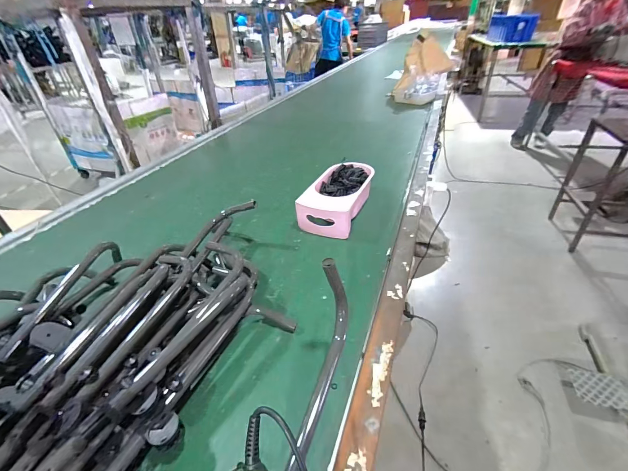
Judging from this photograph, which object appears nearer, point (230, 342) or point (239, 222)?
point (230, 342)

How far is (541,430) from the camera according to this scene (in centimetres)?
117.6

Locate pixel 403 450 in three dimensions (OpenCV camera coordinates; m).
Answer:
(0.333, 0.800, 1.133)

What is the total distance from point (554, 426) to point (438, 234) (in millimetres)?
1084

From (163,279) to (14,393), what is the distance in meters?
0.237

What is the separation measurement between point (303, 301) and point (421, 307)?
1.261m

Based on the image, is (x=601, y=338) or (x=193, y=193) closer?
(x=193, y=193)

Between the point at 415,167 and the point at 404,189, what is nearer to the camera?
the point at 404,189

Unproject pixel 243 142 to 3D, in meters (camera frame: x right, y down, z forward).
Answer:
(-0.342, -0.455, 1.476)

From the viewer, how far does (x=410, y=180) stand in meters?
1.052

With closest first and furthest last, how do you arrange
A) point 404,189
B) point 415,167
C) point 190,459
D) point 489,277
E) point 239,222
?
point 190,459 → point 239,222 → point 404,189 → point 415,167 → point 489,277

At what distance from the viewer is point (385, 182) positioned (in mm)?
1063

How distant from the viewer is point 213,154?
1374mm

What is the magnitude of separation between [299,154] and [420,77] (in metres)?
1.115

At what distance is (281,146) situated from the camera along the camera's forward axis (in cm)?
141.1

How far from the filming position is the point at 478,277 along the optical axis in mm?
1815

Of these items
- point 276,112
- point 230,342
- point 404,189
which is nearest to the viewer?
point 230,342

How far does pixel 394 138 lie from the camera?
140.2cm

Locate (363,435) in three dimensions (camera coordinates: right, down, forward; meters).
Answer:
(0.068, 0.272, 0.414)

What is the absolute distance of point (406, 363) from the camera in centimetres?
136.3

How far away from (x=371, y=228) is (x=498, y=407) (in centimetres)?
105.4

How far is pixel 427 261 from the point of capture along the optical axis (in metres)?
1.884

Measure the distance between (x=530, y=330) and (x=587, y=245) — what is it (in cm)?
100.8
